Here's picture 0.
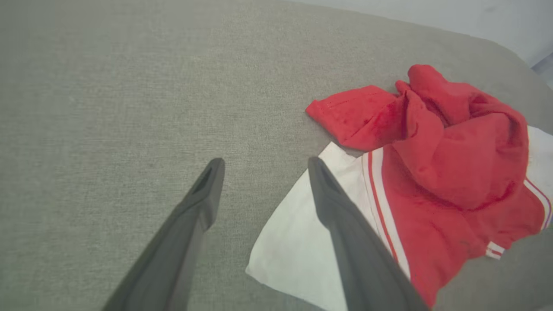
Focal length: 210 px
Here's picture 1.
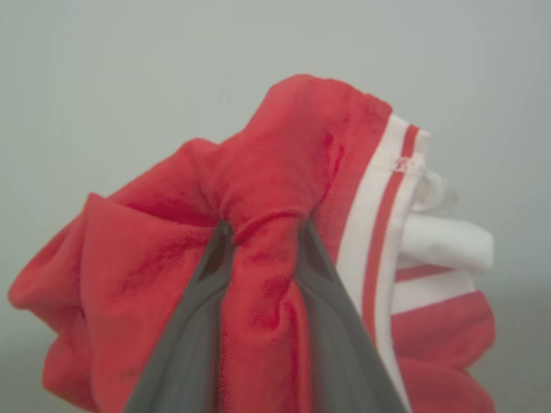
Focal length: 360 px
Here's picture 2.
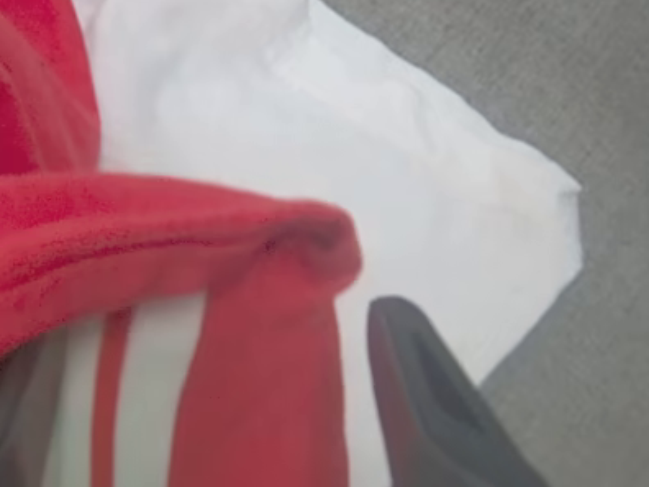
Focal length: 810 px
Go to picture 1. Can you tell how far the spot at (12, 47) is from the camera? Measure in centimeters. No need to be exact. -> 40cm
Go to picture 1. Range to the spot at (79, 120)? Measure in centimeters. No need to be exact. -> 44cm
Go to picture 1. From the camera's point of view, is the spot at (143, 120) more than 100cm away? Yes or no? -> no
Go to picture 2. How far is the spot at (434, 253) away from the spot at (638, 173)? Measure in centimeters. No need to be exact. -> 7cm
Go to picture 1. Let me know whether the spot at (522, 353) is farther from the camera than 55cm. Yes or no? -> no
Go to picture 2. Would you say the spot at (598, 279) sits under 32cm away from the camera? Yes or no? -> yes
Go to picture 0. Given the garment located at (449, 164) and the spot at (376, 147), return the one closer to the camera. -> the garment located at (449, 164)
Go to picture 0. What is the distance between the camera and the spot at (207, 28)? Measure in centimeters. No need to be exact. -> 28cm
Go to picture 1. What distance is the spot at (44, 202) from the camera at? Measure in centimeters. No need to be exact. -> 47cm
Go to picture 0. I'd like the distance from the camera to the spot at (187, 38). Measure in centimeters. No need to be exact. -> 26cm
